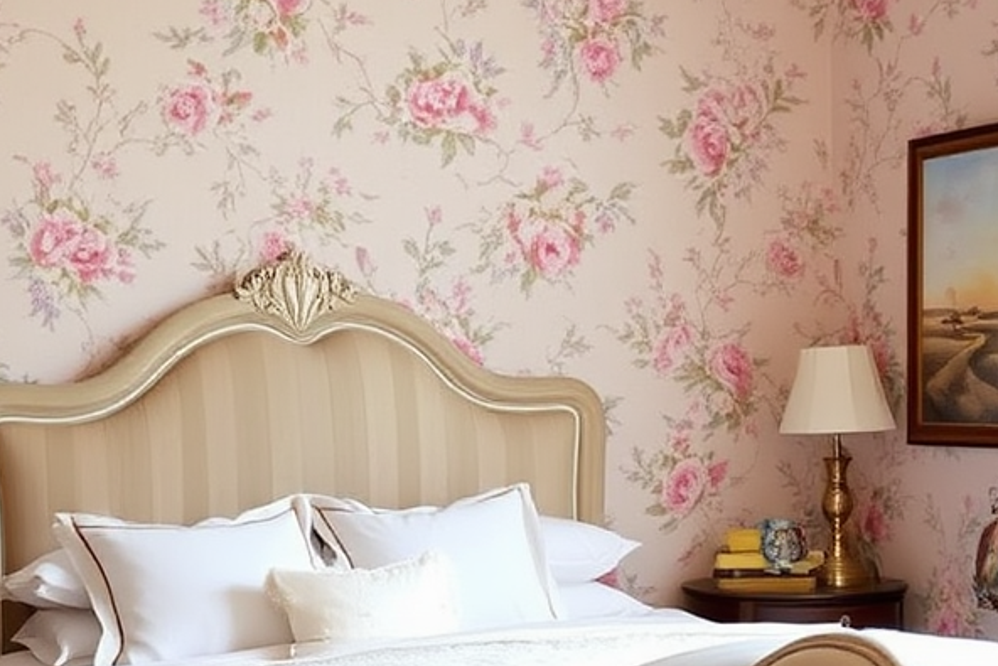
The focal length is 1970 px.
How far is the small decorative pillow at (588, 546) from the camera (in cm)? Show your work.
Edges: (538, 523), (638, 547)
Physical span: about 26.3 cm
Span in pixels = sqrt((638 - 538)^2 + (547 - 523)^2) = 103 px
Distance = focal length * physical span / span in pixels = 1970 * 26.3 / 103 = 503.0 cm
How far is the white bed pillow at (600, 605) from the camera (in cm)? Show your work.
Edges: (560, 613), (651, 606)
Physical span: about 22.6 cm
Span in pixels = sqrt((651 - 560)^2 + (613 - 606)^2) = 91 px
Distance = focal length * physical span / span in pixels = 1970 * 22.6 / 91 = 489.3 cm
